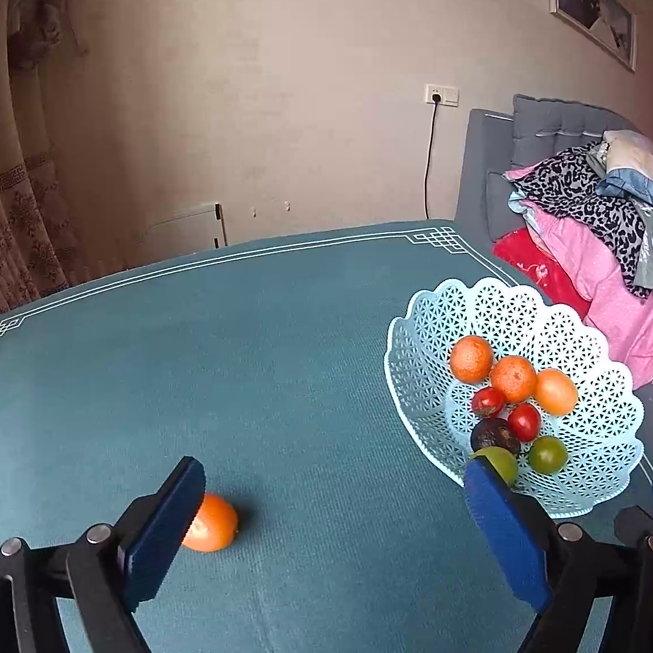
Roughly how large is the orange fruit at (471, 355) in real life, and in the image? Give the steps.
True size: about 3.8 cm
Edge pixels: (471, 335), (471, 384)
Size in the image = 384 - 335 = 49 px
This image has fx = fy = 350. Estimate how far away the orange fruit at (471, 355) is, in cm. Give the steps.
Distance = focal length * true size / size in the image = 350 * 3.8 / 49 = 27.1 cm
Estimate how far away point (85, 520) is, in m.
0.188
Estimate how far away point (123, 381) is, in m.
0.276
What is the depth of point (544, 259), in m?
1.180
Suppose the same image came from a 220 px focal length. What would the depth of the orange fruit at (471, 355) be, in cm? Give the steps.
Distance = focal length * true size / size in the image = 220 * 3.8 / 49 = 17.1 cm
